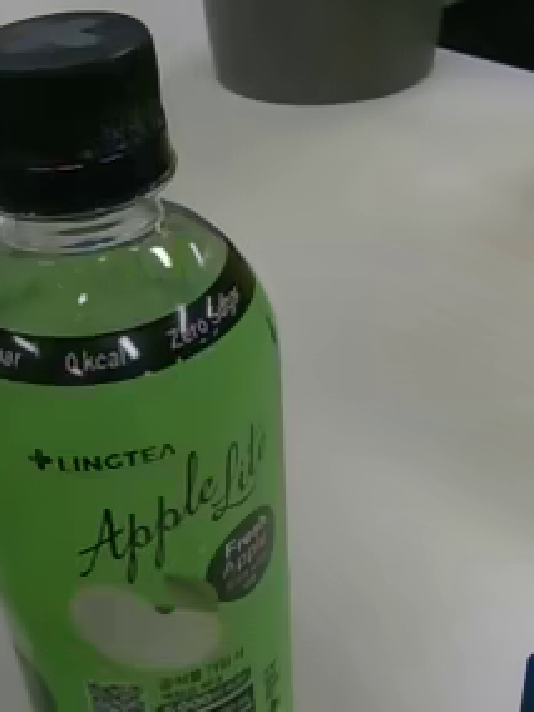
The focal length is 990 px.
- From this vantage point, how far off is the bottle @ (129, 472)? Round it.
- 6 in
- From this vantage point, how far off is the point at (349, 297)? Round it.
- 19 in
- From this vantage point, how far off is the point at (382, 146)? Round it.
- 24 in
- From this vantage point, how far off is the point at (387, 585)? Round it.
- 13 in
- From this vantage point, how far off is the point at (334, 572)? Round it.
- 13 in
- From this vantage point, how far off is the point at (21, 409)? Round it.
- 6 in
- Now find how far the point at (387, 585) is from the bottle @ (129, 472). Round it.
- 7 in
